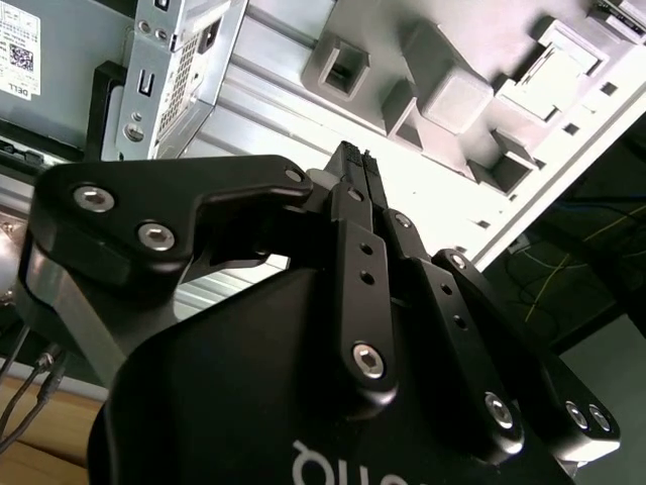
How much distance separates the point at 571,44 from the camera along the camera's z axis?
29.9 cm

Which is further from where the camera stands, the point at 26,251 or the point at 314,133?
the point at 314,133

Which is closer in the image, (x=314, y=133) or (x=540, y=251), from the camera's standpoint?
(x=314, y=133)

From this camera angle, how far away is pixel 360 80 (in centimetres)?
29.5

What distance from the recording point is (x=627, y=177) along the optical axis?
1.274 metres

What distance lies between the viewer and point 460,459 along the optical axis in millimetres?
71

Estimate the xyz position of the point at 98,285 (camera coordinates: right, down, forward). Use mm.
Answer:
(-41, 8, 74)

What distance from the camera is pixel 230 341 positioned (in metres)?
0.068

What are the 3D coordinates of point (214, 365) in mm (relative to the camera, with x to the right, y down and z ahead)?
(-17, 20, 63)

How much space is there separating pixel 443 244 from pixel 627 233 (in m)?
1.370

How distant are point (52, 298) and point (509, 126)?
0.368 metres

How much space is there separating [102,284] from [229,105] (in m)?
0.313

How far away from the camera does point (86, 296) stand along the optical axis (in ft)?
0.235

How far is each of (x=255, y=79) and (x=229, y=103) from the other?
0.033 m

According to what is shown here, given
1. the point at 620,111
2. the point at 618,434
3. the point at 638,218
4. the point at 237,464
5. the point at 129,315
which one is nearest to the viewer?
the point at 237,464

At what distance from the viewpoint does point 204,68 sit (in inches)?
12.53

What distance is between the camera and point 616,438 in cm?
9.2

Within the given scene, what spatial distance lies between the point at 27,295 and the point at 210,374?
0.051 metres

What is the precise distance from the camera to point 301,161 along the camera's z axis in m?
0.389

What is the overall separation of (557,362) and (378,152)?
11.70 inches

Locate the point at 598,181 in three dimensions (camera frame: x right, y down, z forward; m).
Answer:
(0.900, -0.193, 1.285)

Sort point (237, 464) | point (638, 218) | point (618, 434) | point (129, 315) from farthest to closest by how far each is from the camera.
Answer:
1. point (638, 218)
2. point (618, 434)
3. point (129, 315)
4. point (237, 464)
